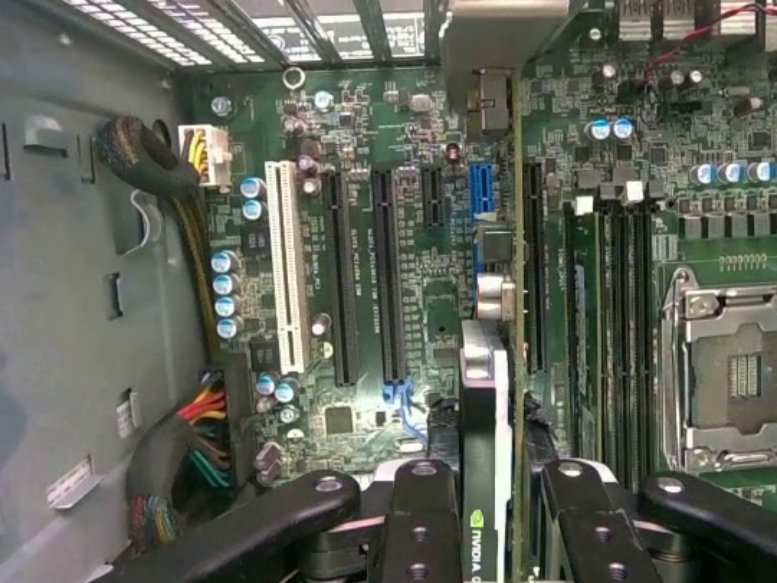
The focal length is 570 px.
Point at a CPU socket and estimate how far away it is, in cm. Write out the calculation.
Position in the image: (743, 349)
Edges: (742, 287), (742, 467)
Apparent size = 467 - 287 = 180 px
Physical size: about 8.3 cm
Distance = focal length * physical size / apparent size = 570 * 8.3 / 180 = 26.3 cm
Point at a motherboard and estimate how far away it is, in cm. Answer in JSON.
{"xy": [721, 197], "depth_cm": 24.8}
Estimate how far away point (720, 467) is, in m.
0.255
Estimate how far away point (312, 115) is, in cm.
23.5
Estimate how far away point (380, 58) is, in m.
0.227
